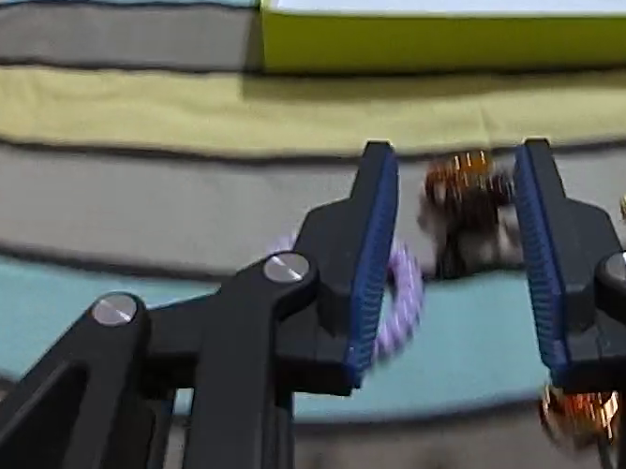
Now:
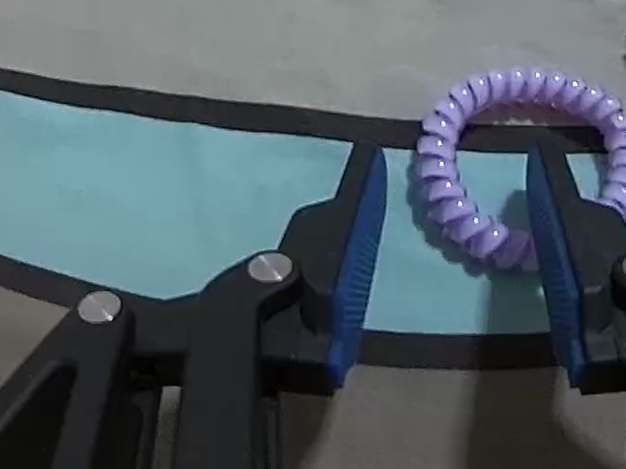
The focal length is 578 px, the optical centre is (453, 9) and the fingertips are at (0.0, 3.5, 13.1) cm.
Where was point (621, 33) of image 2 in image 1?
[416, 196]
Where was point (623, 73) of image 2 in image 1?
[415, 229]
